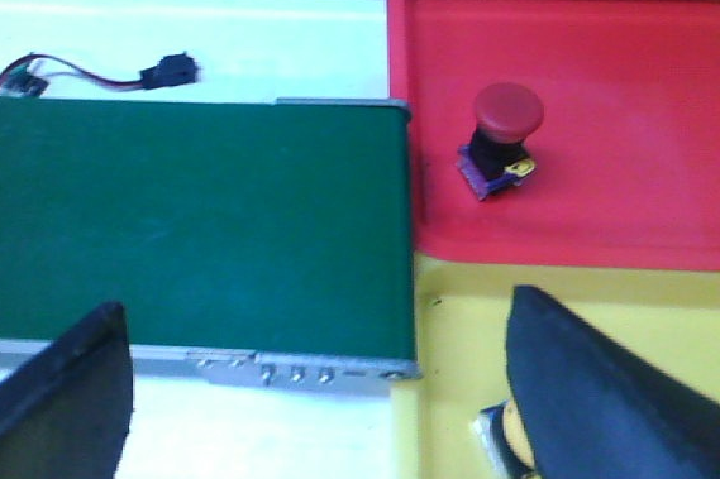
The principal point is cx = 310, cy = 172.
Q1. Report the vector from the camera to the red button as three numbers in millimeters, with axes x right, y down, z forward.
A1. [111, -36, 351]

